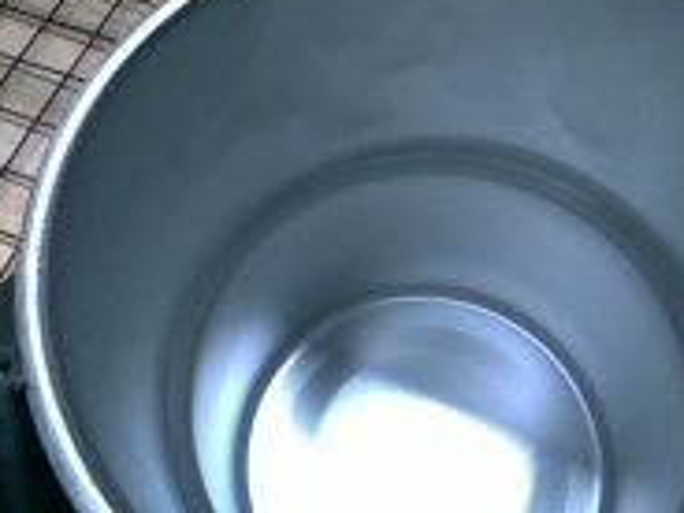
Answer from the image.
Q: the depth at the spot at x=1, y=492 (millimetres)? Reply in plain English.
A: From the lens, the spot at x=1, y=492 is about 68 mm away.
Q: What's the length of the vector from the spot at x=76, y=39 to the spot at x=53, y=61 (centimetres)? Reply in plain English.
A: Taking depth into account, the spot at x=76, y=39 and the spot at x=53, y=61 are 0.7 cm apart.
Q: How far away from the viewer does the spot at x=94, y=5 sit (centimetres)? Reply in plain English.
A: Seen from the camera, the spot at x=94, y=5 lies at a depth of 19.3 cm.
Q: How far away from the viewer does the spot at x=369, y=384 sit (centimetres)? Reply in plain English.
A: The depth of the spot at x=369, y=384 is 11.9 cm.
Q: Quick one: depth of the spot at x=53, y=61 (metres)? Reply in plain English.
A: From the lens, the spot at x=53, y=61 is about 0.187 m away.
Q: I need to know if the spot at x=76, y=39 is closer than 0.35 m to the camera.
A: yes
